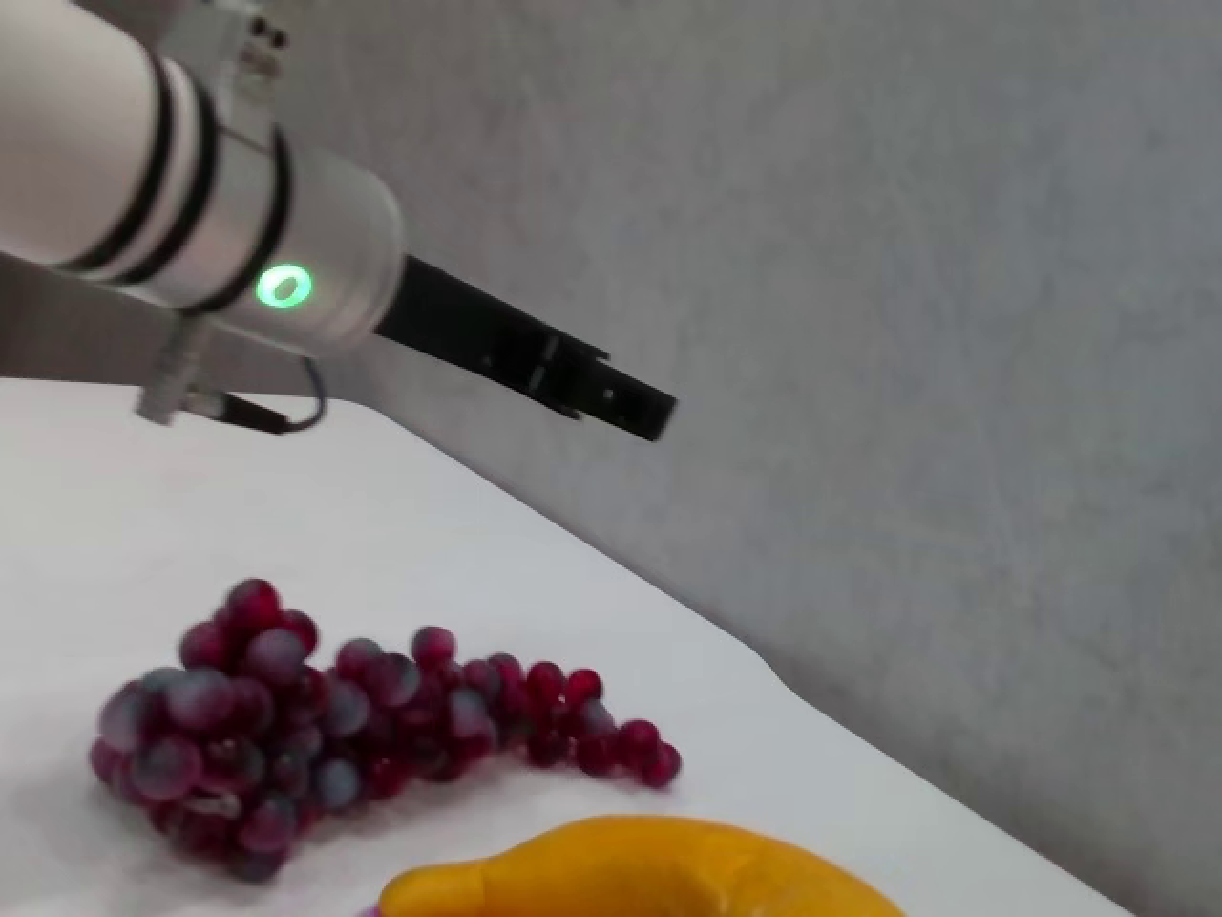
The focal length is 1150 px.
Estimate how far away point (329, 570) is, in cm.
67.3
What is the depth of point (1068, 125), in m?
0.642
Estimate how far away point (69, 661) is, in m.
0.505
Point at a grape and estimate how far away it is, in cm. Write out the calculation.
Position in the image: (201, 698)
Edge pixels: (200, 669), (200, 730)
Size in pixels = 730 - 669 = 61 px
Actual size ≈ 2.1 cm
Distance = focal length * actual size / size in pixels = 1150 * 2.1 / 61 = 39.6 cm
